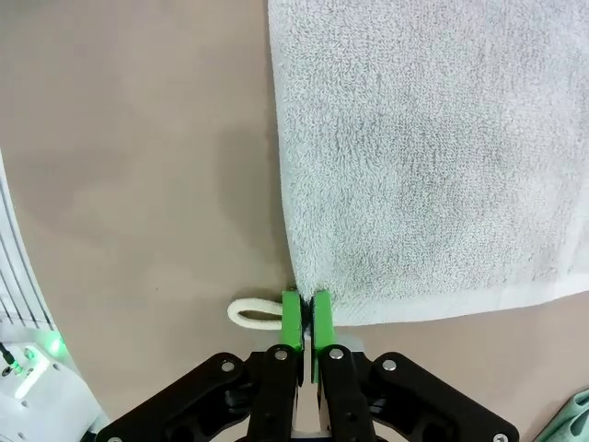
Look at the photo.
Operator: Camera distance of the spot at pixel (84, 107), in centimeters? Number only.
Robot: 12.1
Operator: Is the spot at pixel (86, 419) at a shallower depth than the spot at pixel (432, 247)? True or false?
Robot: false
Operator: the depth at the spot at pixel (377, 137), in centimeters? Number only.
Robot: 13.2
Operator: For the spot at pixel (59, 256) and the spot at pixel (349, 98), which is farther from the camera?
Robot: spot at pixel (59, 256)
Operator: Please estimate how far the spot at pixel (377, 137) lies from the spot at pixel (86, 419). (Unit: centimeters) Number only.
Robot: 49.3
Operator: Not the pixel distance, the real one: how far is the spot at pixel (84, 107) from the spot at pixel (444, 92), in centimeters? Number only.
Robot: 15.6
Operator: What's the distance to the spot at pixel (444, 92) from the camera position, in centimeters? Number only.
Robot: 12.4
